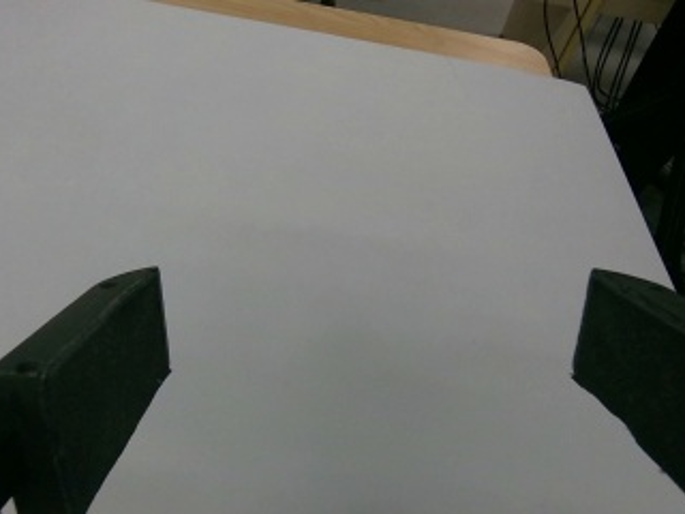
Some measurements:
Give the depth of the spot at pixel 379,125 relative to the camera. About 26.8 centimeters.
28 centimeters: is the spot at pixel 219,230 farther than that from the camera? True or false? False.
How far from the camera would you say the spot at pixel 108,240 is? About 18.9 centimeters.
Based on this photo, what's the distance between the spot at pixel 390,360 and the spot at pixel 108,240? About 12.4 centimeters.
